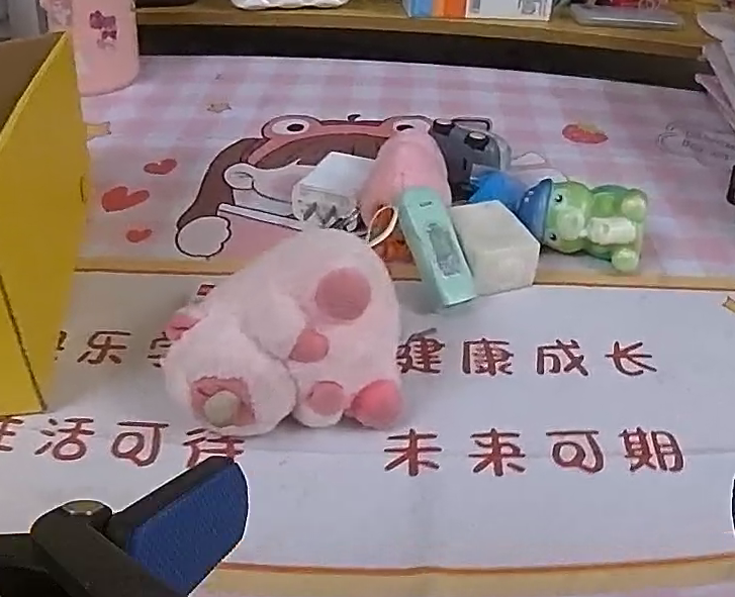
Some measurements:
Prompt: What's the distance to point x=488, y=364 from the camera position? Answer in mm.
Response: Maybe 371 mm.

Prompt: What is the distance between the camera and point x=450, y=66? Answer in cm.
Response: 75 cm or so.

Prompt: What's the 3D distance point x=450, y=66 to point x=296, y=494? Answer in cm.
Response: Roughly 56 cm.

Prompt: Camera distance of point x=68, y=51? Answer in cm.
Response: 43 cm.

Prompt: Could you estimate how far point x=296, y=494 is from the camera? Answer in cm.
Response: Its depth is about 31 cm.

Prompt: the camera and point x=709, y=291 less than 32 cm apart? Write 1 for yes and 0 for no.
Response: 0

